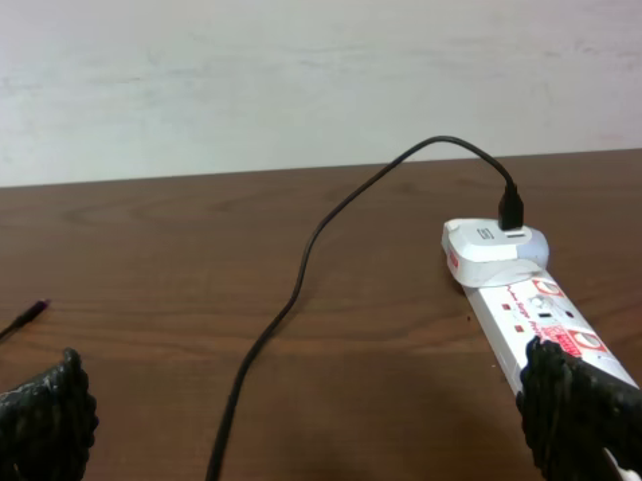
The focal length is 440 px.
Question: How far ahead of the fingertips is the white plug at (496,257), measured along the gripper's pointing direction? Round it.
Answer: 0.21 m

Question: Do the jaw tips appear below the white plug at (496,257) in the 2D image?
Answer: yes

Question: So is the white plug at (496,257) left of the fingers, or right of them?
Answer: right

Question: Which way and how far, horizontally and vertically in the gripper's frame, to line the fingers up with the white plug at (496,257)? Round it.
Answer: right: 0.14 m and down: 0.07 m

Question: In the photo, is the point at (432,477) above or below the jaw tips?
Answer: below

